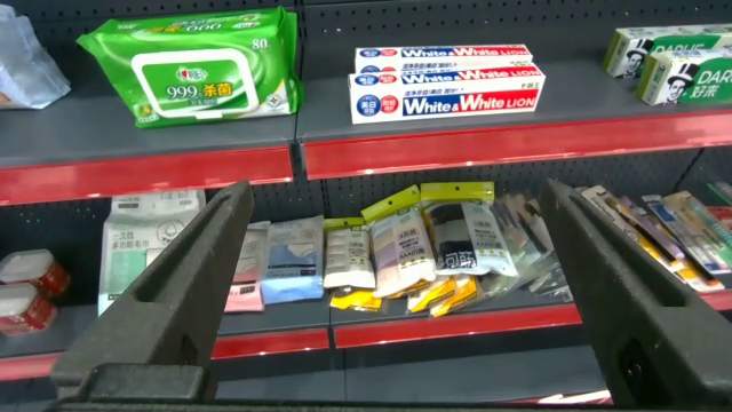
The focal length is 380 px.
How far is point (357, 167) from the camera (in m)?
0.41
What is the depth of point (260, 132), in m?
0.42
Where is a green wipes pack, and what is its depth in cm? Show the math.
Location: (200, 69)
Edges: (107, 75), (292, 61)
Size in the image = √((292 - 107)² + (75 - 61)²) = 186 px
True size ≈ 19.0 cm
Depth = focal length × true size / size in the image = 380 × 19.0 / 186 = 38.8 cm
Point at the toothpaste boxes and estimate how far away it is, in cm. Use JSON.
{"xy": [446, 86], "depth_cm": 40.1}
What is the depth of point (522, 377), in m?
1.00
